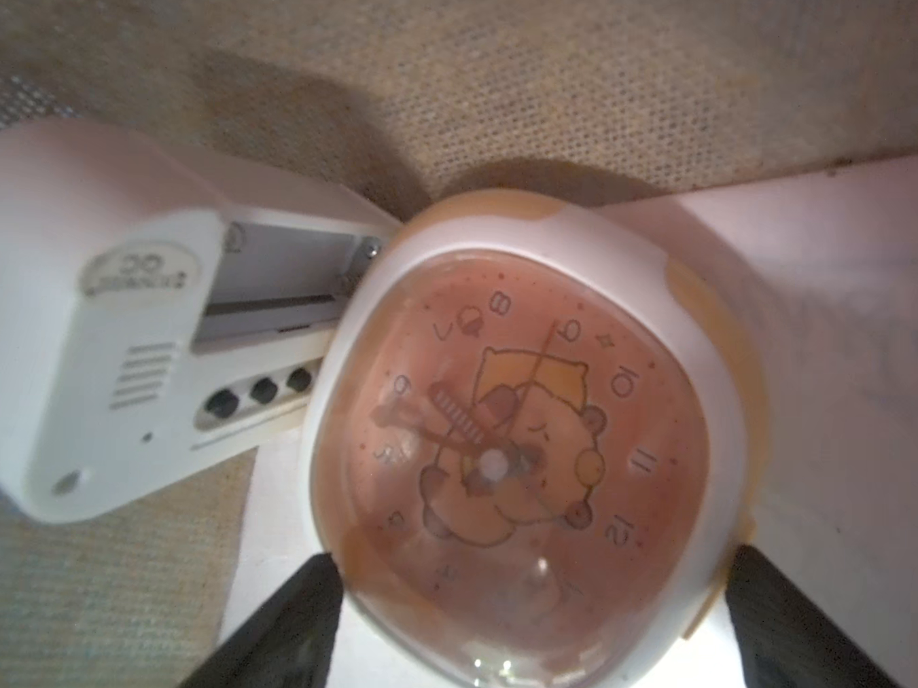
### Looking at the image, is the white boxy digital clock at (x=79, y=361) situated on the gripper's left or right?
left

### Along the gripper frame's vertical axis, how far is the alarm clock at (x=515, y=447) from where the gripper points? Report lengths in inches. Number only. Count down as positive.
-1

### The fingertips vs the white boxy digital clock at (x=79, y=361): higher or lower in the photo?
lower

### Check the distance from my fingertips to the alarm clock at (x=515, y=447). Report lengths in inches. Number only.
1

